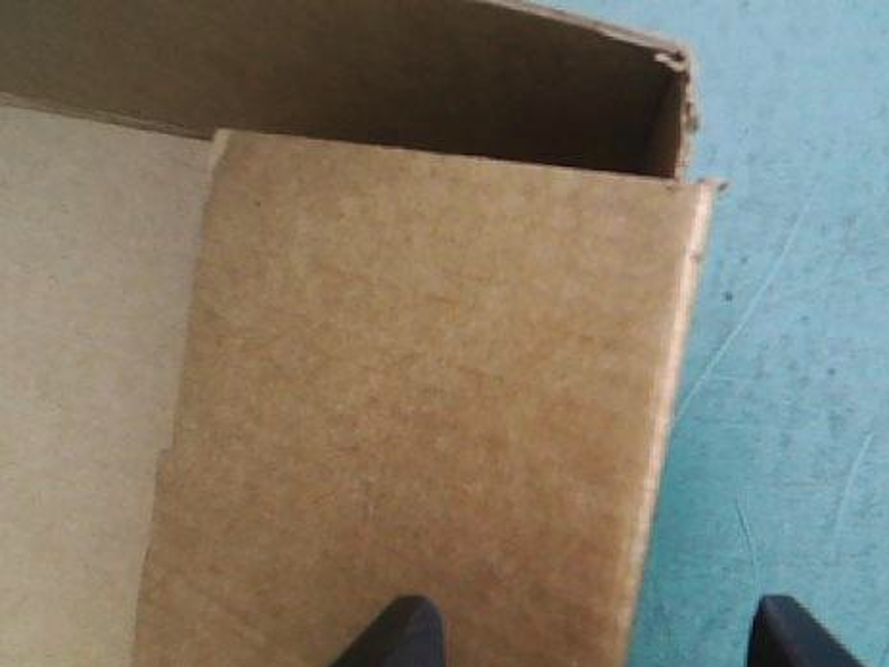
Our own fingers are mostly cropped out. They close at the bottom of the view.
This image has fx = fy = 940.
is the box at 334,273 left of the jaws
Yep
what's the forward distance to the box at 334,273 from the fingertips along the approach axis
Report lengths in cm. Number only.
5.0
